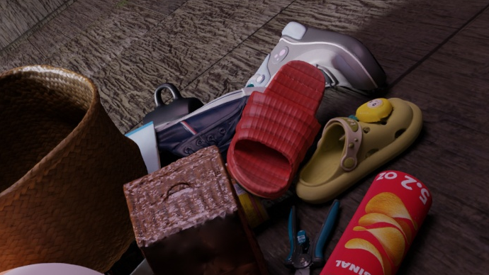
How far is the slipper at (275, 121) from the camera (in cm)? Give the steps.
Edge pixels: (310, 63), (247, 190)
True size across the line of sight ≈ 19.0 cm
Apparent size = √((310 − 247)² + (190 − 63)²) = 142 px
Focal length ≈ 650 px
Depth = focal length × true size ÷ apparent size = 650 × 19.0 ÷ 142 = 87.0 cm
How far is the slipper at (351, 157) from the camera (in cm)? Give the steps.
Edge pixels: (295, 190), (418, 106)
True size across the line of sight ≈ 19.1 cm
Apparent size = √((418 − 295)² + (190 − 106)²) = 149 px
Depth = focal length × true size ÷ apparent size = 650 × 19.1 ÷ 149 = 83.3 cm
